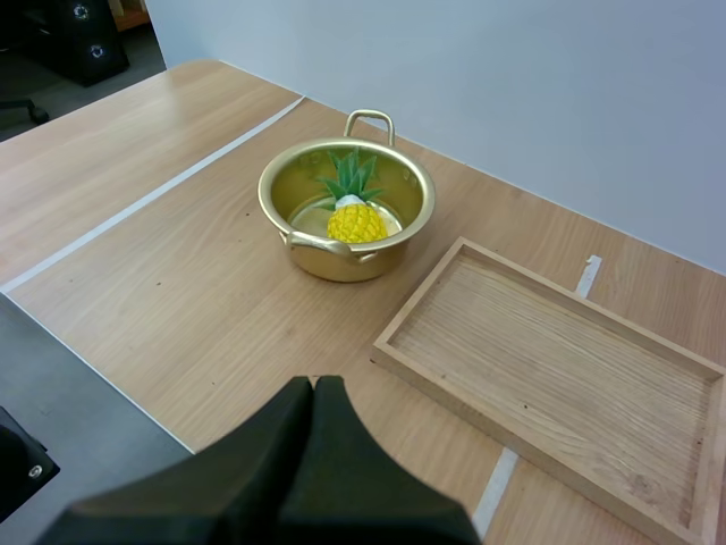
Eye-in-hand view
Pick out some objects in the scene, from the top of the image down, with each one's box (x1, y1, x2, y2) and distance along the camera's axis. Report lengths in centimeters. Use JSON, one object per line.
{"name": "gold metal pot", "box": [259, 110, 434, 282], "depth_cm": 45.7}
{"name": "yellow toy pineapple", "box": [320, 148, 388, 243], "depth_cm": 40.5}
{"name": "wooden tray", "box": [372, 240, 726, 545], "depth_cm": 34.8}

